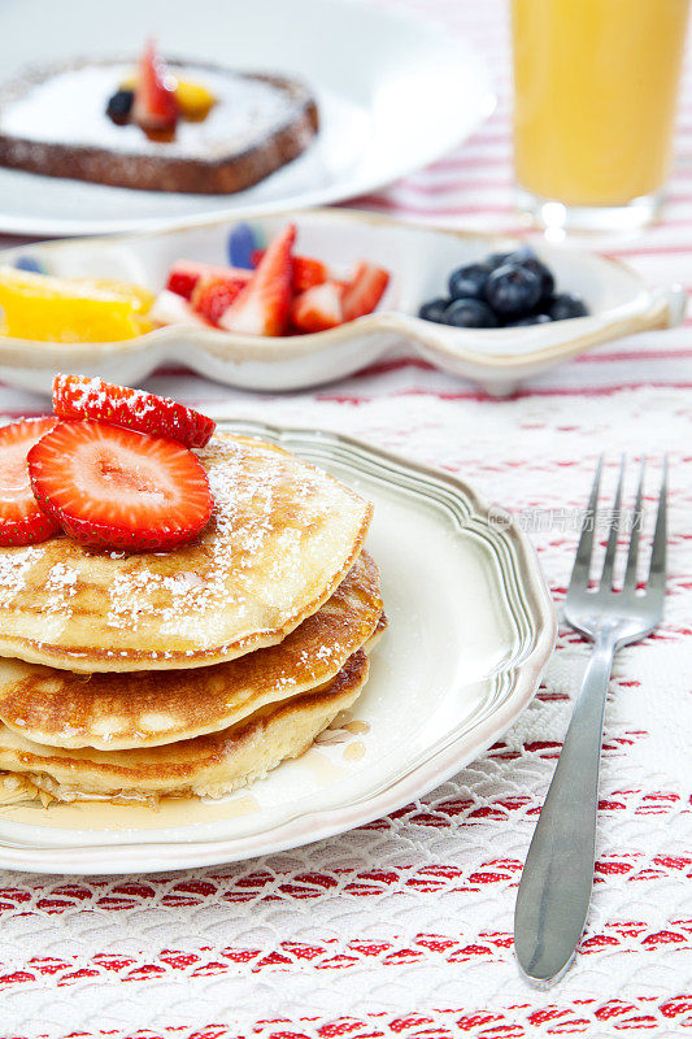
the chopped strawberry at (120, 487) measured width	3.1 cm
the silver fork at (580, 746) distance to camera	44.3 cm
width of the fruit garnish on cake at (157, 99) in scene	4.4 cm
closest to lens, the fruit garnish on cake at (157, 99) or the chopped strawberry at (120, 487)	the chopped strawberry
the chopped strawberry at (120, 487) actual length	4.9 cm
